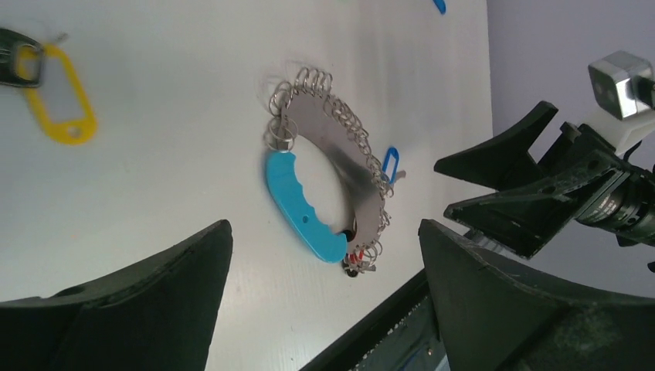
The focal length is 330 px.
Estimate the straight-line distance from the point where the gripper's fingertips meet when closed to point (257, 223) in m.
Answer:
0.114

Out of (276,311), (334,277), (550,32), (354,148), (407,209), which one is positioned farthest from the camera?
(550,32)

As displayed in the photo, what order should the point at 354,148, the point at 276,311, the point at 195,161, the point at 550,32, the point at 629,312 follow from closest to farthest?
the point at 629,312 < the point at 195,161 < the point at 276,311 < the point at 354,148 < the point at 550,32

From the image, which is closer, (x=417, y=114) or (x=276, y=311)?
(x=276, y=311)

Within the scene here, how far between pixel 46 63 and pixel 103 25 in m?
0.036

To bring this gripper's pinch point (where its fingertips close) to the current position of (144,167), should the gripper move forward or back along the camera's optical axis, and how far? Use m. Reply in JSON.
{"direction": "forward", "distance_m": 0.041}

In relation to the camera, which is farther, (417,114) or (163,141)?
(417,114)

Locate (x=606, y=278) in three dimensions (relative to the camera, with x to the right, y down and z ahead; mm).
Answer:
(564, 185, 673)

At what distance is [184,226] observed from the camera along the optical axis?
208 millimetres

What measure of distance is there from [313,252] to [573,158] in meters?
0.231

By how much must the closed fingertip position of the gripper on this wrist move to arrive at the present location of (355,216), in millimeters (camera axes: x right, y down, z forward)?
(27, 11, 185)

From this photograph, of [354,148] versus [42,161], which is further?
[354,148]

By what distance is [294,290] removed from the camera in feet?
0.917

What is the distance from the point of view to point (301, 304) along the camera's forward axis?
0.939 feet

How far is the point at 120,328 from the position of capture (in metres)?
0.069

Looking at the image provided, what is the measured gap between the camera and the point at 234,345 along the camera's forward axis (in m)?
0.236

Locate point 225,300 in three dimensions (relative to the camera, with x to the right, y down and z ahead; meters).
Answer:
(-0.073, 0.078, 0.230)

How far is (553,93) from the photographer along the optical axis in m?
0.671

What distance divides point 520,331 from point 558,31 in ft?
2.561

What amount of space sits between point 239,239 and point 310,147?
10.3 centimetres

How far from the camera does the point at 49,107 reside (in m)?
0.157

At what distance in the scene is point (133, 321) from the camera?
0.239 feet

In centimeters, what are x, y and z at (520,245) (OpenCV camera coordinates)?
(16.3, 4.9, 28.3)

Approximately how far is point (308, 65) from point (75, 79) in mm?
173

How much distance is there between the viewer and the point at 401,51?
1.344ft

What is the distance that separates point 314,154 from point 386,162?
116 mm

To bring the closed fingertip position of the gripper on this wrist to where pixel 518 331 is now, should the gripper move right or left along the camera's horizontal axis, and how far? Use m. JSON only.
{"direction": "right", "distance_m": 0.043}
